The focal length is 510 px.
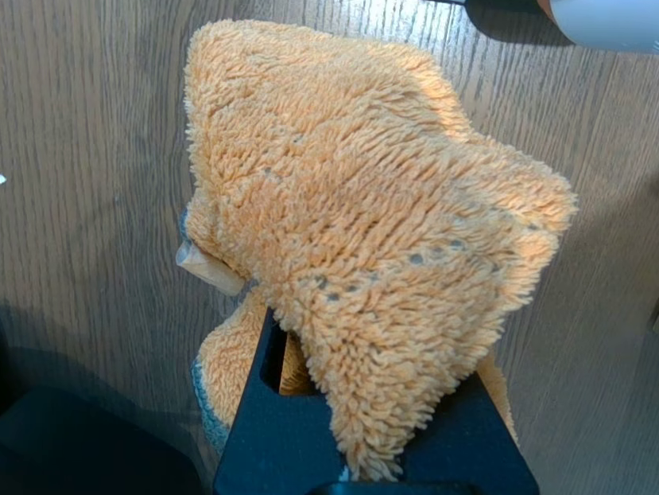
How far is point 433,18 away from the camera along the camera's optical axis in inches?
14.31

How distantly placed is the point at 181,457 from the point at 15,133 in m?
0.357

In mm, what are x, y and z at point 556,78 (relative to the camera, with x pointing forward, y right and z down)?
(380, 163, -122)

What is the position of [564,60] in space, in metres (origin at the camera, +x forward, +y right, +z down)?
(0.374, 0.167, -0.133)

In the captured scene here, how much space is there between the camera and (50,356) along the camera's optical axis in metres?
0.491

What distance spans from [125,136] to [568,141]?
0.344 meters

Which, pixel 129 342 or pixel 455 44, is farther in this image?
pixel 129 342

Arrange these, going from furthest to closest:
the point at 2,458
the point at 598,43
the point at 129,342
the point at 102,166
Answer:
the point at 129,342, the point at 102,166, the point at 2,458, the point at 598,43

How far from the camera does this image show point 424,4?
36.0 cm

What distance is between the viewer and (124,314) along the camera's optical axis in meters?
0.470

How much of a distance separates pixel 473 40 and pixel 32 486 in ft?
1.478

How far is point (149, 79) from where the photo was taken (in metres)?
0.382

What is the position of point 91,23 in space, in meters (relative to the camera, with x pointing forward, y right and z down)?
(0.366, -0.174, -0.163)

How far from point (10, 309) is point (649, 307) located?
58.1cm

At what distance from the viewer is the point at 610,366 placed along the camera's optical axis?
0.484 metres

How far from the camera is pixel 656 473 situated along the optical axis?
53.8 centimetres

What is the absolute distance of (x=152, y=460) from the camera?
0.500 metres

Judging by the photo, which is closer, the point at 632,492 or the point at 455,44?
the point at 455,44

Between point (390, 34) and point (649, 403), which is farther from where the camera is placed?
point (649, 403)

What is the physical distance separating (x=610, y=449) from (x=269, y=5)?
0.523 meters

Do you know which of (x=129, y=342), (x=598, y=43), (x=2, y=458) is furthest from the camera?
(x=129, y=342)

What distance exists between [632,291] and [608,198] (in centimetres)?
9.3

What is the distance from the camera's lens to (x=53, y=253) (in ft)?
1.459
